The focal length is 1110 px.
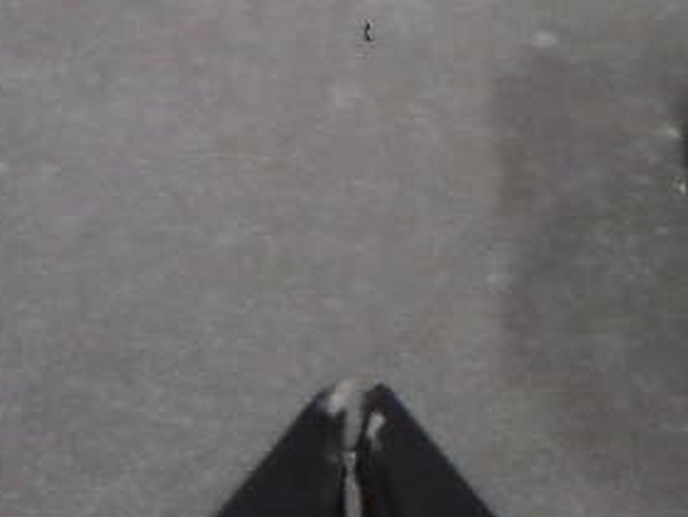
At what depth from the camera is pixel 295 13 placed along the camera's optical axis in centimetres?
46.3

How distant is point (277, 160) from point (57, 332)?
105 millimetres

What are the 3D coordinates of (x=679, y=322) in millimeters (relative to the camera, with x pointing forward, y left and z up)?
(324, -97, -18)

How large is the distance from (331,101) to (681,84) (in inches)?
5.63

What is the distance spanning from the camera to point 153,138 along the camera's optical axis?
1.240 feet

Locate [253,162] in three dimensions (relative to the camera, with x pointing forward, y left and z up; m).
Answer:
(0.372, 0.030, 0.032)

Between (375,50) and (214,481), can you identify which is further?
(375,50)

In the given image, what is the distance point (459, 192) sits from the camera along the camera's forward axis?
36.8 centimetres

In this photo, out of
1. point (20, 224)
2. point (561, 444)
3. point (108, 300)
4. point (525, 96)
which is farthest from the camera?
point (525, 96)

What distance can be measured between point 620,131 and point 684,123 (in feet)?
0.09

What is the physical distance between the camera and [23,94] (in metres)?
0.39

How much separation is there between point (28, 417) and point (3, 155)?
11.7cm

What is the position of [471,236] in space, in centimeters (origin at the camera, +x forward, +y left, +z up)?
(34.9, -4.0, 0.7)

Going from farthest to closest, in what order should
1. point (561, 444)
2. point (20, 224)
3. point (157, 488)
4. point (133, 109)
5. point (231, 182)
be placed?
point (133, 109) > point (231, 182) > point (20, 224) > point (561, 444) > point (157, 488)

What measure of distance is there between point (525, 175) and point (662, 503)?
13.9cm

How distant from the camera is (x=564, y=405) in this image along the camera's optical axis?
29.5 centimetres

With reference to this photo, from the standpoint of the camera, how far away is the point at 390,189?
365 millimetres

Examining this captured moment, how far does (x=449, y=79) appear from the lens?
42.8 centimetres

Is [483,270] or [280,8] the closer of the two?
[483,270]

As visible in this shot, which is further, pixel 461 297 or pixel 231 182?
pixel 231 182

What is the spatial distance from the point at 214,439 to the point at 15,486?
47mm

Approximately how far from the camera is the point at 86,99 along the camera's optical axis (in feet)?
1.30

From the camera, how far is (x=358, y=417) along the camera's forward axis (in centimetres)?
11.4
